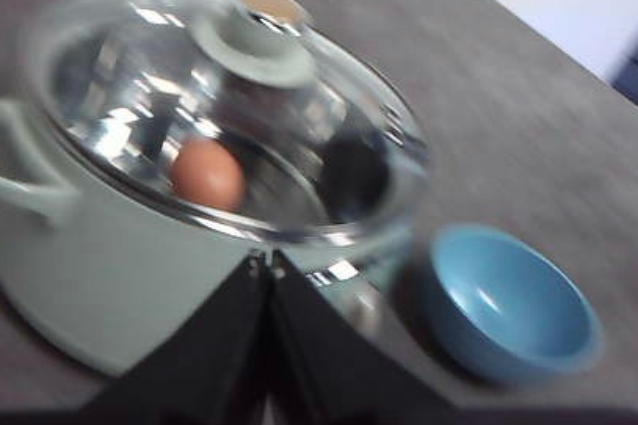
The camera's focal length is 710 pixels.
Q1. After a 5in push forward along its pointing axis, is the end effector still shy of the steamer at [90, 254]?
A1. Yes.

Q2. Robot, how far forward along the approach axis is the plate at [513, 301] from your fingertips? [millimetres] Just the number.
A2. 326

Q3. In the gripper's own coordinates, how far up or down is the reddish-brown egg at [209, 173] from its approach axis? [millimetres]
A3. down 97

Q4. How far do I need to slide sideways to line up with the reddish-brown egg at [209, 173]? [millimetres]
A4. left 33

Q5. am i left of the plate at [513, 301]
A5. Yes.

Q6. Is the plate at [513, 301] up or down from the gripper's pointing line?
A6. down

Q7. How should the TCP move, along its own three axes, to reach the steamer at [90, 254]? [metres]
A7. left 0.081, down 0.099 and forward 0.175

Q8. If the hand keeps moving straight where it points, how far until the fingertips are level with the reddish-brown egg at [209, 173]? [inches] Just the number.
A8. 10.4

